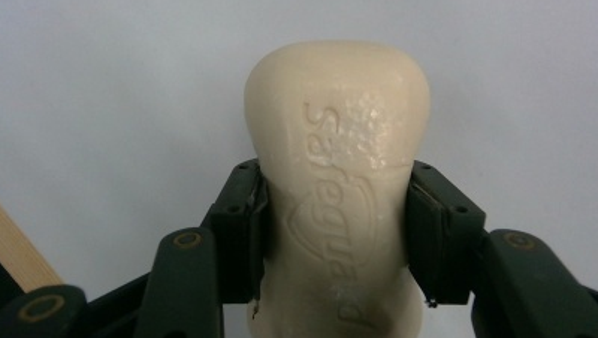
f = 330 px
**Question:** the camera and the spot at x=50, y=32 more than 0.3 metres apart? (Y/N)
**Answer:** N

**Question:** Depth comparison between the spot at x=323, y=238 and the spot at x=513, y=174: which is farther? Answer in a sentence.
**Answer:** Of the spot at x=323, y=238 and the spot at x=513, y=174, the more remote from the camera is the spot at x=513, y=174.

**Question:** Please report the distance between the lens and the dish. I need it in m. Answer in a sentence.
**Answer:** The camera can't see the dish from here.

